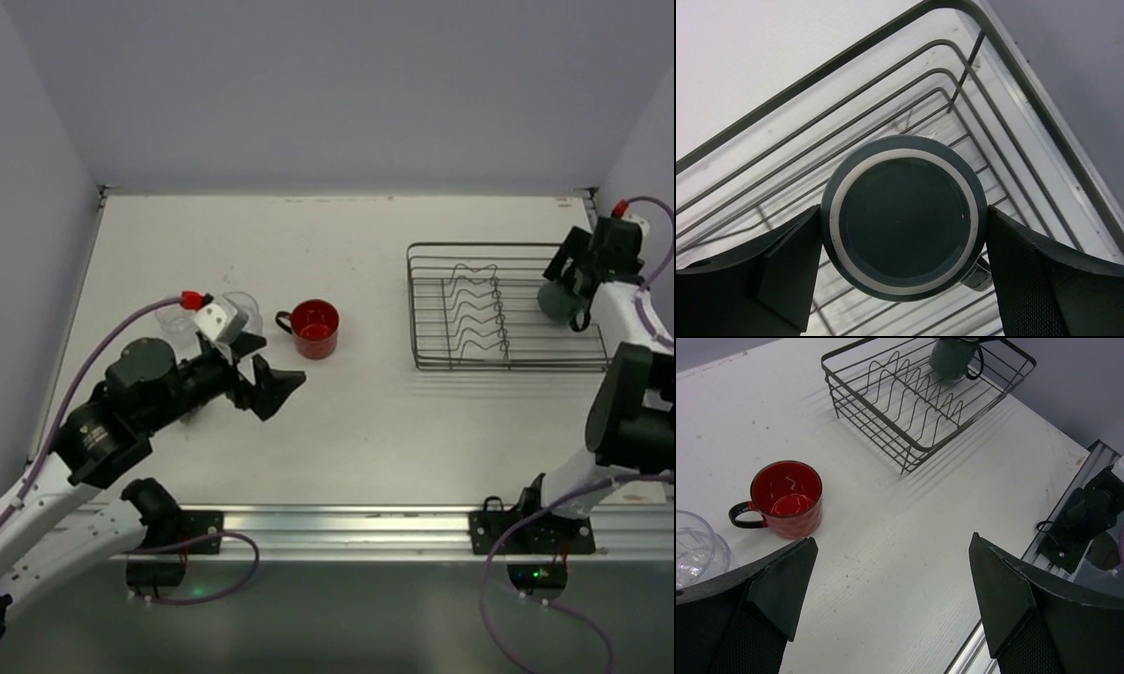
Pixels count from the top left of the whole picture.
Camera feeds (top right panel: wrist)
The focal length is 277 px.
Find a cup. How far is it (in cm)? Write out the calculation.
Pixel: (903, 217)
Endpoints: (820, 218), (986, 218)
Size in pixels = 986 - 820 = 166 px
True size ≈ 7.9 cm
Depth = focal length × true size / size in pixels = 277 × 7.9 / 166 = 13.2 cm
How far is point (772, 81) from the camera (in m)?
0.266
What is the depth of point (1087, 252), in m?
0.244
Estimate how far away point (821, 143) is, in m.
0.260
